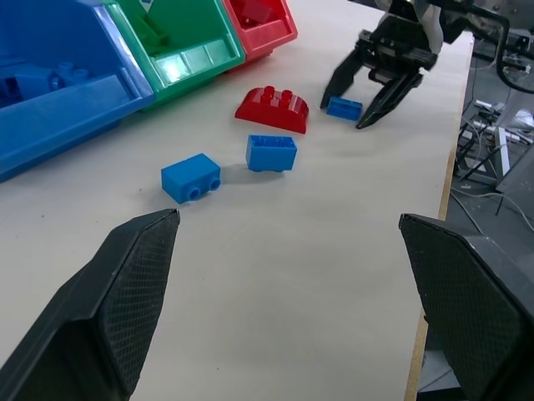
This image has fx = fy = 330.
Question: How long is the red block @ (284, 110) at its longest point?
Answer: around 5.4 cm

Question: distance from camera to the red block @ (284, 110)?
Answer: around 26.9 cm

